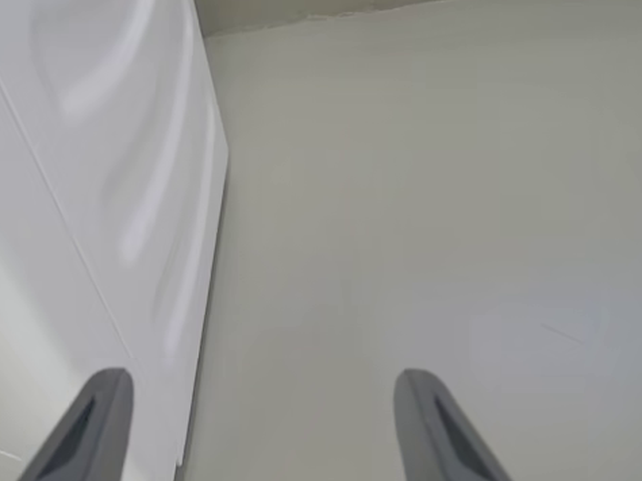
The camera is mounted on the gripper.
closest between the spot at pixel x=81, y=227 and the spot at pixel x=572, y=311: The spot at pixel x=81, y=227.
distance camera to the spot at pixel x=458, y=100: 29.1 inches.
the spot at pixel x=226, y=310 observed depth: 21.9 inches.
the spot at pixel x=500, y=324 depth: 20.0 inches.
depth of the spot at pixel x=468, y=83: 29.9 inches.
